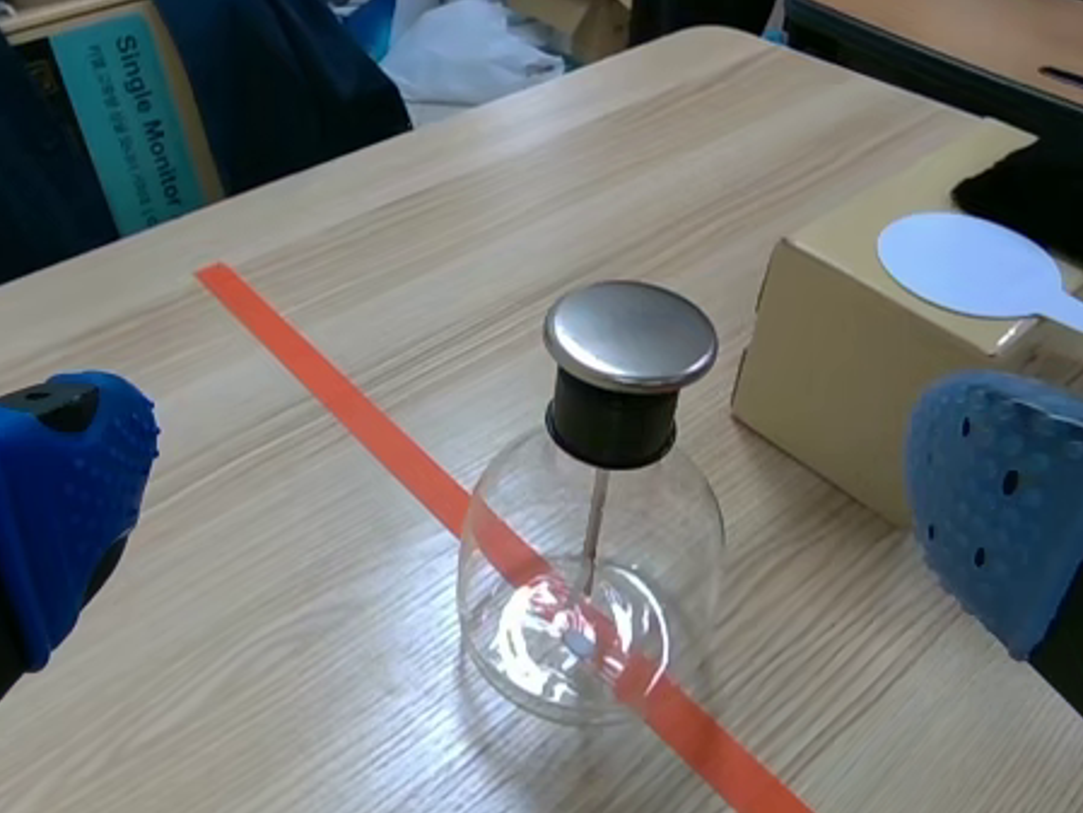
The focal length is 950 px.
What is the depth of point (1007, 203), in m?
0.40
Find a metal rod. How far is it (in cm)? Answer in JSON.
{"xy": [601, 481], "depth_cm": 28.9}
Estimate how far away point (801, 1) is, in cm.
87.9
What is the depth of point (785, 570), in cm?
39.4
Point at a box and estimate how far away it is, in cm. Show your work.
Pixel: (102, 59)
Edges: (71, 130), (181, 69)
Apparent size = sqrt((181 - 71)**2 + (130 - 69)**2) = 126 px
Actual size ~ 8.2 cm
Distance = focal length * actual size / apparent size = 950 * 8.2 / 126 = 61.8 cm
